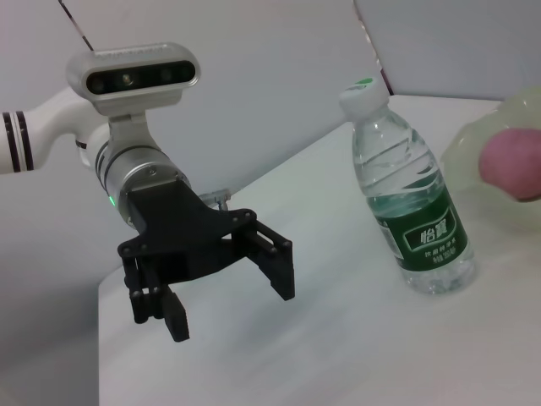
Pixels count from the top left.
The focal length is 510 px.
Q: How wide is the bottle at (x=410, y=204) from the gripper's point of view? In meters, please. Digits only.
A: 0.059
Q: real length of the bottle at (x=410, y=204)? In meters, please. Digits only.
A: 0.182
